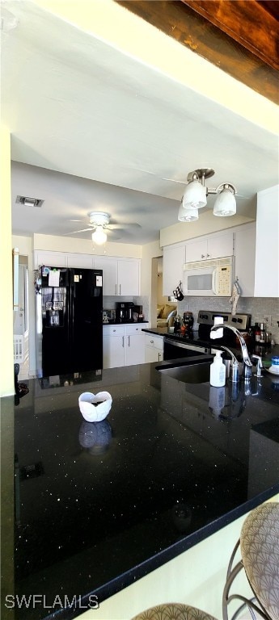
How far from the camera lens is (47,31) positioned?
673 mm

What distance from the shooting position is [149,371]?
1.65 metres

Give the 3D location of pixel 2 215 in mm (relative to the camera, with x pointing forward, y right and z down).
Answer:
(1085, -560, -386)

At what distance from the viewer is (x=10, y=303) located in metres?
1.14

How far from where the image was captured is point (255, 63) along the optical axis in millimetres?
896

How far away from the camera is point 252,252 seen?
2.51 m

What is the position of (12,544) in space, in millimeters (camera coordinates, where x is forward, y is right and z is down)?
(502, -241, 446)

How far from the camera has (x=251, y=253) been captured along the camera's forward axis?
2.53 metres

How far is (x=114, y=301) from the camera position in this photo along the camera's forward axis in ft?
16.6

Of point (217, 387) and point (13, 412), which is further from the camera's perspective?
point (217, 387)

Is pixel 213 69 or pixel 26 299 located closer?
pixel 213 69

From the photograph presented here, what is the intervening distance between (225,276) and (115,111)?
2089 millimetres

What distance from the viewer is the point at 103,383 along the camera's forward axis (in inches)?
55.4

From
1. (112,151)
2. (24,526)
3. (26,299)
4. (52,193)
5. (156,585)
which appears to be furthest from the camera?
(26,299)

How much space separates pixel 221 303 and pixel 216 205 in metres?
1.98

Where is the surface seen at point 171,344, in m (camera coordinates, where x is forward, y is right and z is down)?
(3.18, 0.39, 0.41)

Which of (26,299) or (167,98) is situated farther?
(26,299)

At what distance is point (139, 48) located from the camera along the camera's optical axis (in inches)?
29.2

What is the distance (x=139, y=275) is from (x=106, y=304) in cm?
83

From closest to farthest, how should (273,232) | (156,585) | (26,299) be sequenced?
(156,585) → (273,232) → (26,299)

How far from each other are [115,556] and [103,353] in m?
3.98

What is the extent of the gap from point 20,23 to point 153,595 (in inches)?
63.4

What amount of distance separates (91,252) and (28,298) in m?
1.31
